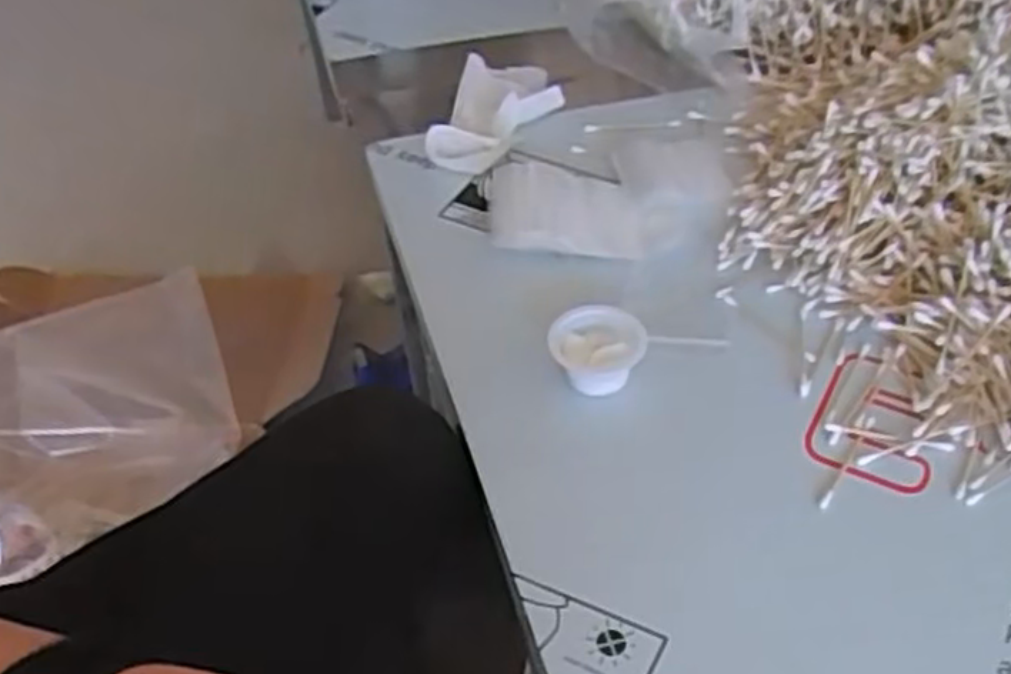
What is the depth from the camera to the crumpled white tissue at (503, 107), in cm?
70.1
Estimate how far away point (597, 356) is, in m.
0.547
